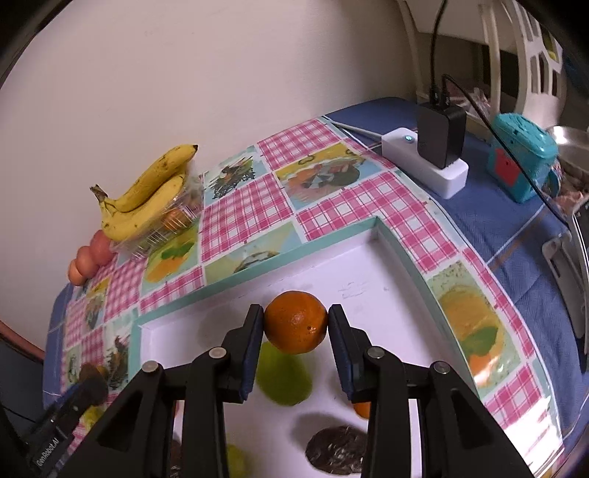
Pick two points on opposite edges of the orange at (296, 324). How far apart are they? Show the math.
Actual size ≈ 3.4 cm
Endpoints: (296, 290), (296, 355)
Size in pixels = 355 - 290 = 65 px
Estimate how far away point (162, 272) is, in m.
0.28
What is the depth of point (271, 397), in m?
0.13
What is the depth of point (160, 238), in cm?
31.3
